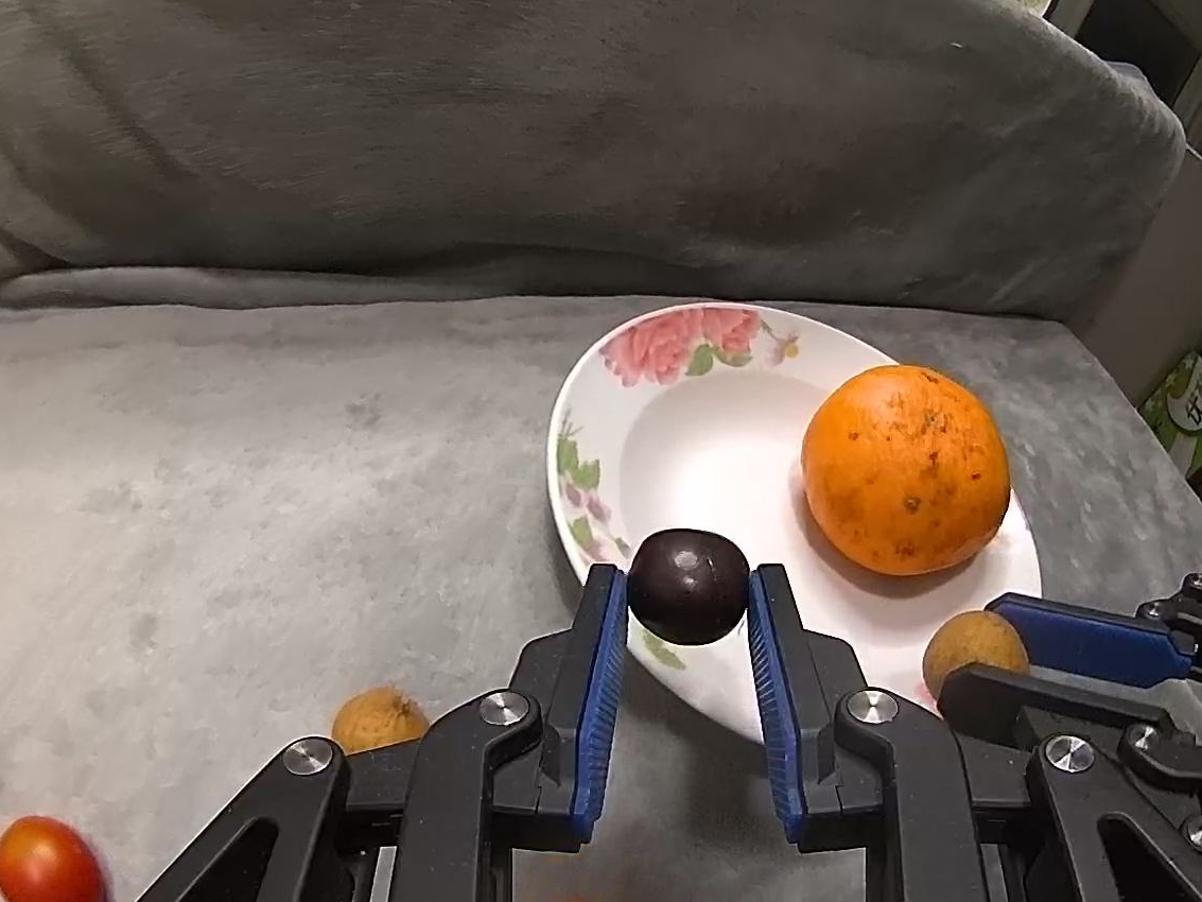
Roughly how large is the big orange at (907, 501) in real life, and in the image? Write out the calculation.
True size ≈ 7.1 cm
Edge pixels: (896, 365), (914, 577)
Size in the image = √((914 - 896)² + (577 - 365)²) = 213 px
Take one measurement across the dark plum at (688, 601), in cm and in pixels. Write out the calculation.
True size ≈ 2.2 cm
Edge pixels: (688, 528), (688, 645)
Size in the image = 645 - 528 = 117 px
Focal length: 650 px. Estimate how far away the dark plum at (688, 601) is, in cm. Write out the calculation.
Depth = focal length · true size / size in the image = 650 · 2.2 / 117 = 12.2 cm
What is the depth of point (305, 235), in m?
0.216
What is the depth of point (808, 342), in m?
0.267
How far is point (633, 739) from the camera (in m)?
0.161
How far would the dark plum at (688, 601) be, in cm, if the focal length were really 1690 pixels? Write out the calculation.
Depth = focal length · true size / size in the image = 1690 · 2.2 / 117 = 31.8 cm
